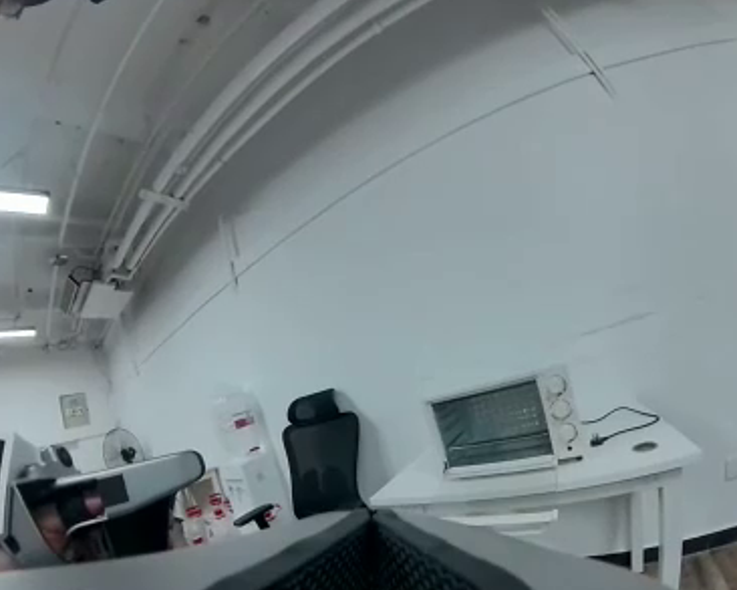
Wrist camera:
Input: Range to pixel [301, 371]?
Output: 70.5 in
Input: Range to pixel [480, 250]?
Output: 51.3 in
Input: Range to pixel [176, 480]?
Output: 6.4 in
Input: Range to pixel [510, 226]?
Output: 49.0 in
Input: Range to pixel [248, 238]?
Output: 86.9 in
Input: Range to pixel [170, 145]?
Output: 94.0 in
